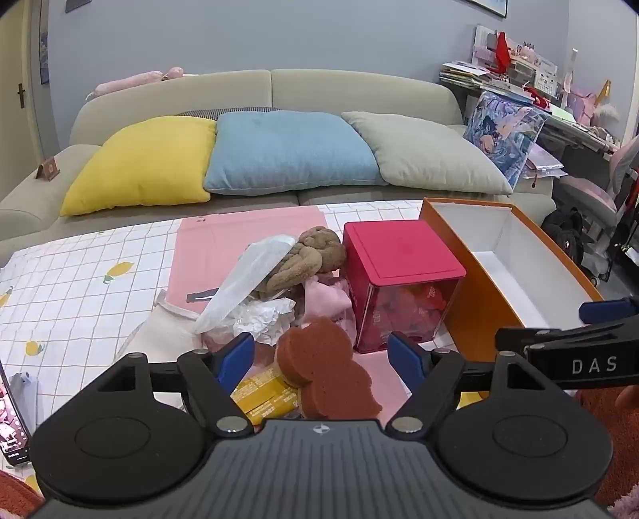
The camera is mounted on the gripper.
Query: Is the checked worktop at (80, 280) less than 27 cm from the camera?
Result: no
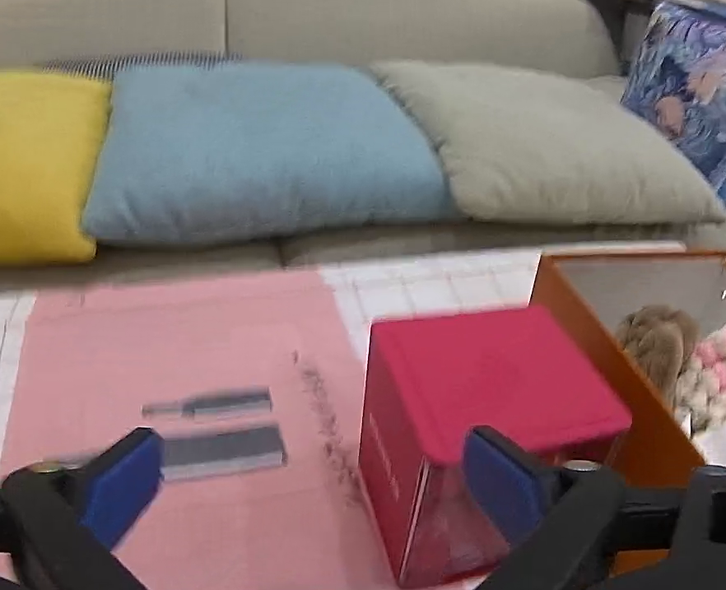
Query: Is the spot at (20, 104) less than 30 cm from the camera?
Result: no
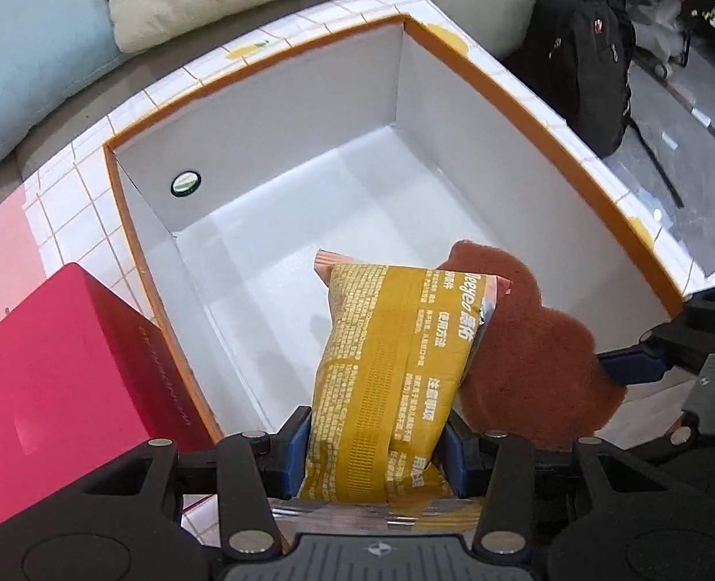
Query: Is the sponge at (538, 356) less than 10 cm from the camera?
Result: no
